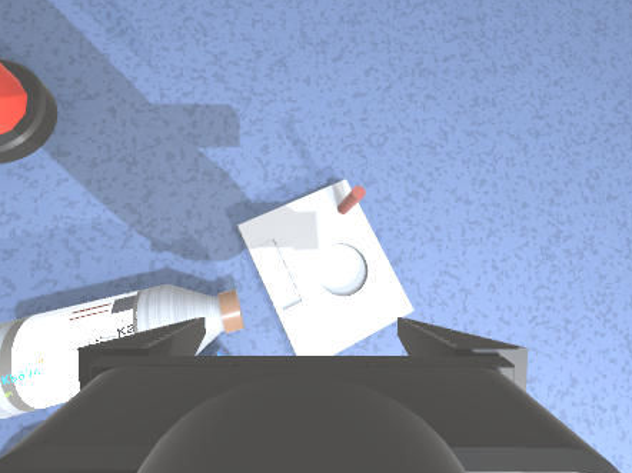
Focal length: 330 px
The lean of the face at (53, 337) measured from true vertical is 68°.
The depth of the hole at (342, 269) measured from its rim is 0.7 centimeters.
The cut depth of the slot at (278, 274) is 0.3 centimeters.
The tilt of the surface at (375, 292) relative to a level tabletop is 0°.
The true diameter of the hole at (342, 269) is 4.6 centimeters.
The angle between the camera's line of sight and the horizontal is 75°.
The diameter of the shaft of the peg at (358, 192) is 1.1 centimeters.
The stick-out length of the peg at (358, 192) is 4.7 centimeters.
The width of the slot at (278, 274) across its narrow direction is 1.8 centimeters.
